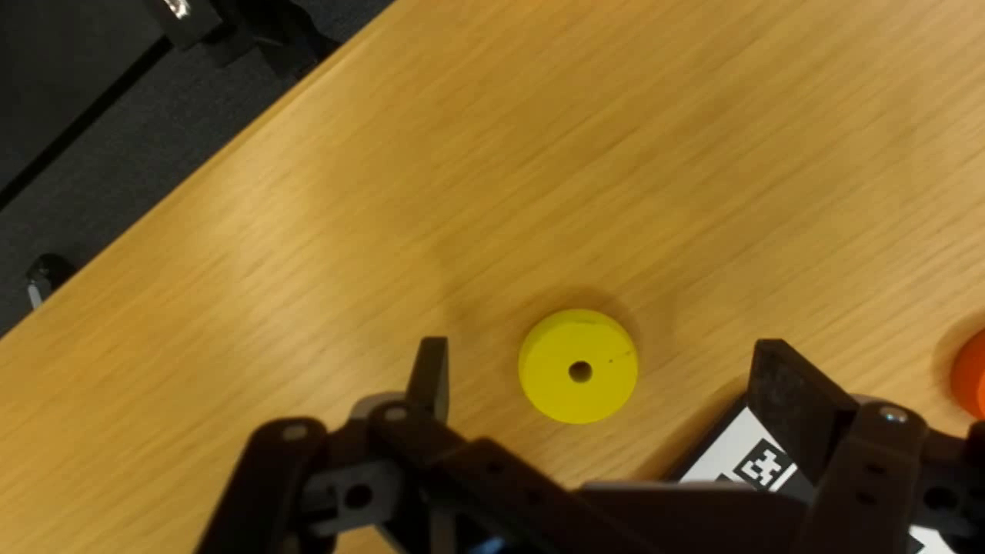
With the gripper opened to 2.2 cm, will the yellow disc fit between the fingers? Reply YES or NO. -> NO
